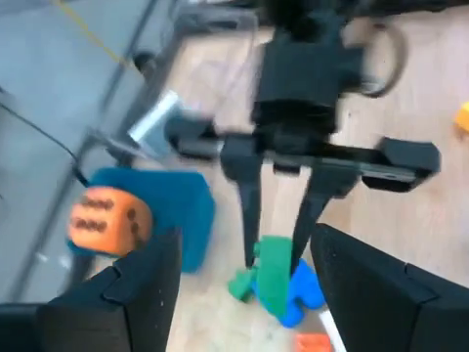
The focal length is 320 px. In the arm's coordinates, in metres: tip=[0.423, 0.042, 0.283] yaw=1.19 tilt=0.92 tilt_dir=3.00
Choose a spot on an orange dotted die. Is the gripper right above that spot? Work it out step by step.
Orange dotted die: at (109, 228)
Going straight down, the gripper lands at: (304, 324)
Offset right in the image: about -0.214 m
Offset up in the image: about 0.108 m
Image right, in the arm's axes = (cos(yaw), sin(yaw)) = (cos(1.19), sin(1.19)) = (0.372, 0.928)
Image up, in the arm's axes = (-sin(yaw), cos(yaw)) = (-0.928, 0.372)
Move = offset right * image right + offset up * image up = -0.214 * (0.372, 0.928) + 0.108 * (-0.928, 0.372) = (-0.180, -0.158) m
Target = tip + move = (0.423, 0.042) + (-0.180, -0.158) = (0.243, -0.116) m
Length of the move = sqrt((-0.180)^2 + (-0.158)^2) = 0.240 m
Lined up (within 0.02 m)? 0.240 >= 0.02, so no
